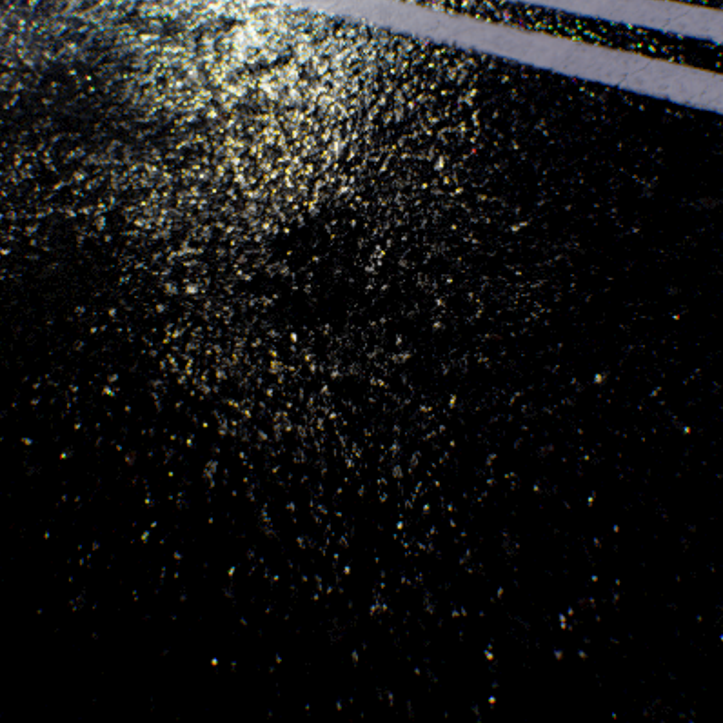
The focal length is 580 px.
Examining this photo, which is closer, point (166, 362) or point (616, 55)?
point (166, 362)

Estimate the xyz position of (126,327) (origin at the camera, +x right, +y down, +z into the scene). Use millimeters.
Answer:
(-473, -76, 1172)

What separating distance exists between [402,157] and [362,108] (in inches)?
8.8

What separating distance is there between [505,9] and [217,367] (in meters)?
1.26

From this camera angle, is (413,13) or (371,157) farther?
(413,13)

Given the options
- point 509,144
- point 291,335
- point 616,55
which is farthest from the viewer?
point 616,55

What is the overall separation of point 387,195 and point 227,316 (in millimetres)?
430

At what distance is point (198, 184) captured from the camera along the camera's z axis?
1.35 metres

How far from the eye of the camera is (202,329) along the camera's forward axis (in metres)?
1.14

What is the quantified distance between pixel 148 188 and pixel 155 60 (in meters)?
0.59

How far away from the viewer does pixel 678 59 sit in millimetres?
1285

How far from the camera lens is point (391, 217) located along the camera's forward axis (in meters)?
1.19

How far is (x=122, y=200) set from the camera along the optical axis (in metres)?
1.37

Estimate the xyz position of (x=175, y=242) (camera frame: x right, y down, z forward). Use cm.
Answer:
(-41, -27, 127)

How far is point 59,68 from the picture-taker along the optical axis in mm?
1742

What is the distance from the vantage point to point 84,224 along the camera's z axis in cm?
135

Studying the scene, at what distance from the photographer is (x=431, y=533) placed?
89 centimetres

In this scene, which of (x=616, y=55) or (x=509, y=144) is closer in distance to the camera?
(x=509, y=144)

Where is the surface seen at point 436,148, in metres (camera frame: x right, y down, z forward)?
(0.17, -0.49, 1.27)

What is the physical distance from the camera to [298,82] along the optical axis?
1.49 meters

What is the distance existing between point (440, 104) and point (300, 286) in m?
0.61

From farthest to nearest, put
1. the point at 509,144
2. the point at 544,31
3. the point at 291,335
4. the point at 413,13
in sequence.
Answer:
1. the point at 413,13
2. the point at 544,31
3. the point at 509,144
4. the point at 291,335

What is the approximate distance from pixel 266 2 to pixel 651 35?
116cm
